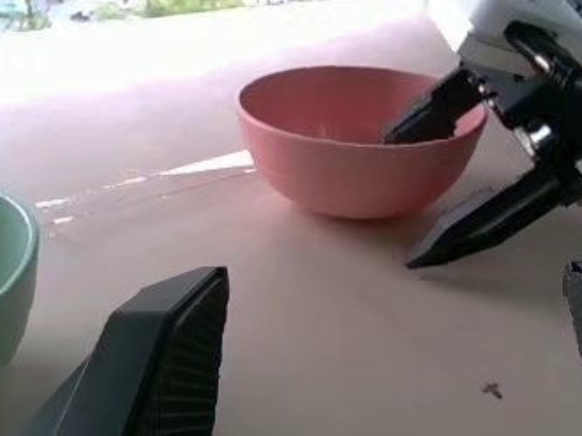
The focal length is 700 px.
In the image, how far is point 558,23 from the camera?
0.817ft

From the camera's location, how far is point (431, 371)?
0.25 meters

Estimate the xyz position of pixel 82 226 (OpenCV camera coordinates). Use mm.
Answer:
(-105, 5, 359)

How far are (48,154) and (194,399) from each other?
0.40 m

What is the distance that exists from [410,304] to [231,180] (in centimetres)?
15.5

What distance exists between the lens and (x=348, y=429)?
22.7 centimetres

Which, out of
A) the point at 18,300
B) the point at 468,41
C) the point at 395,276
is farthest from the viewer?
the point at 395,276

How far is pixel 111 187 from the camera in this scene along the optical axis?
15.75 inches

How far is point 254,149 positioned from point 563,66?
0.16m

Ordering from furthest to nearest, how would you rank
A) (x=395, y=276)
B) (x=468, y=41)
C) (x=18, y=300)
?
(x=395, y=276), (x=468, y=41), (x=18, y=300)

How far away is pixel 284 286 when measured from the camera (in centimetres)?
30.6

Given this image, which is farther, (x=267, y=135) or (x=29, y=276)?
(x=267, y=135)

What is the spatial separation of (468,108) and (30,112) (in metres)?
0.33

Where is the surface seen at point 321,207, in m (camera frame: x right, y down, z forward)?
(0.016, -0.005, 0.344)

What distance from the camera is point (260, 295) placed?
0.981ft

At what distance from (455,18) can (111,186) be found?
8.83 inches

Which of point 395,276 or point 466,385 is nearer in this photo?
point 466,385

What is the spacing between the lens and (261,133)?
0.34m

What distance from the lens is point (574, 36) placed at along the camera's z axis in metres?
0.25

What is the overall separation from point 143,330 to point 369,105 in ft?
1.15

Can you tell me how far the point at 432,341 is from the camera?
0.27 meters

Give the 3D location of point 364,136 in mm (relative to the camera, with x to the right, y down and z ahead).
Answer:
(45, -49, 418)

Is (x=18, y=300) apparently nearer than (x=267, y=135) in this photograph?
Yes
